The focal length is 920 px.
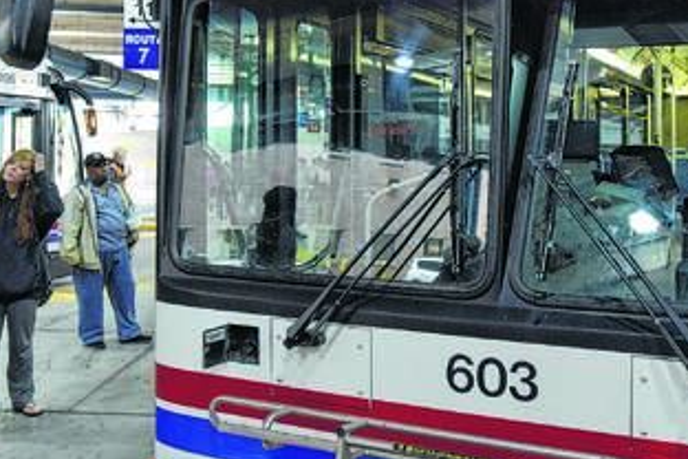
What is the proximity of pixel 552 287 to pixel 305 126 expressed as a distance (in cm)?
94

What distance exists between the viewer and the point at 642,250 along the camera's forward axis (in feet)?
7.57

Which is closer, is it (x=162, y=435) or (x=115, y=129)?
(x=162, y=435)

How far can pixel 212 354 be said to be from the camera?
2784mm

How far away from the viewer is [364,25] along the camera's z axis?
2.66 metres

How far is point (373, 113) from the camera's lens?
2.71 m

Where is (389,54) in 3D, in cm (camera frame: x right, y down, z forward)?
(13, -51, 261)

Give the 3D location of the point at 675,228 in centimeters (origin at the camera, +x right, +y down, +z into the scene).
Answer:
(86, 0, 234)

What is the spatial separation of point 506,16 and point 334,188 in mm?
717

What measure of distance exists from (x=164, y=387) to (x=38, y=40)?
1.16 m

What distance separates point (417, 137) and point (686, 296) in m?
0.83

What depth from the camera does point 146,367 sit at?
8.12 m

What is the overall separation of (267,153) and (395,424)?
954 millimetres

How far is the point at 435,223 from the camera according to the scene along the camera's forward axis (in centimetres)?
245

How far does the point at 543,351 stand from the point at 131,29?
398 inches

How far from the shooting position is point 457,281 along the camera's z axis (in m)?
2.41

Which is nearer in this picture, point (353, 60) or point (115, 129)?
point (353, 60)

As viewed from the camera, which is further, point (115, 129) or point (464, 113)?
point (115, 129)

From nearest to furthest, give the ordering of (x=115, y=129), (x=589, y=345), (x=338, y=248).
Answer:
(x=589, y=345) → (x=338, y=248) → (x=115, y=129)

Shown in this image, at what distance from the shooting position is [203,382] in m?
2.80

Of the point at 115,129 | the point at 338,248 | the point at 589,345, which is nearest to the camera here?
the point at 589,345

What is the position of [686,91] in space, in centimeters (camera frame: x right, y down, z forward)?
(95, -38, 247)

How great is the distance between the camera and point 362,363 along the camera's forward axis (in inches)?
98.0
